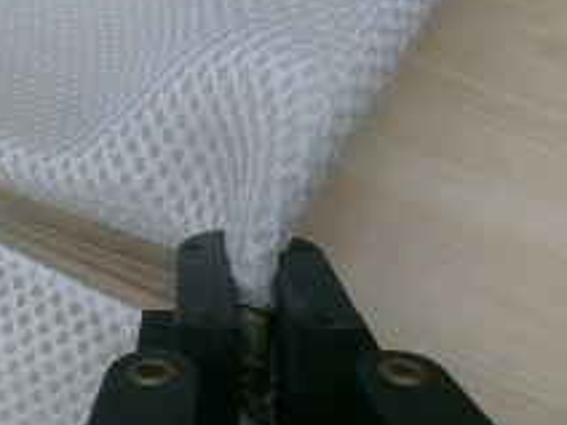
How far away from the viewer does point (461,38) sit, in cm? Seen from the camera, point (461,38) lies at a depth of 19.2 cm.
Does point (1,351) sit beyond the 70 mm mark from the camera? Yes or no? Yes.
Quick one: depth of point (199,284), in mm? Point (199,284) sits 84 mm from the camera.
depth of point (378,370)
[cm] Along the camera's viewing axis, point (378,370) is 7.1 cm out.
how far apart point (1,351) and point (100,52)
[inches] The Euclidean distance from point (1,351) to point (100,52) measures 3.7 in.
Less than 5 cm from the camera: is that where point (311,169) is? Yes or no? No.
